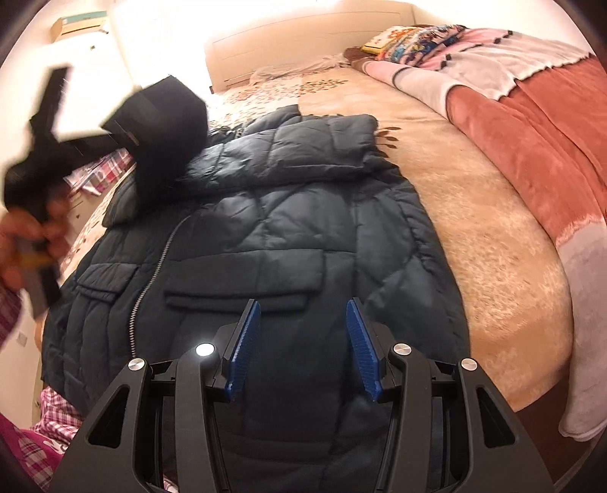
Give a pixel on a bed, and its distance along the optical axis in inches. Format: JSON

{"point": [493, 212], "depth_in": 8.3}

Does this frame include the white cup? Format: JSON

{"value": false}

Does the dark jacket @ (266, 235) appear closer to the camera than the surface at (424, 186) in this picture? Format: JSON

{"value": true}

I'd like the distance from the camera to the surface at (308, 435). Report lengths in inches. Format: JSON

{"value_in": 4.6}

